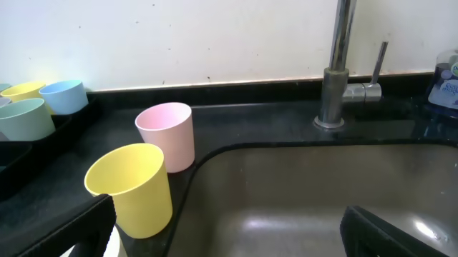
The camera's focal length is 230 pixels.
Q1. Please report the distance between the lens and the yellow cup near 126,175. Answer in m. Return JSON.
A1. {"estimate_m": 0.262}

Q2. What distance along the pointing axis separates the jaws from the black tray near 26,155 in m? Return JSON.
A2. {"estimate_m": 0.171}

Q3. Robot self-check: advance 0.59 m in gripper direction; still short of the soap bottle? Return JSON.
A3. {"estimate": false}

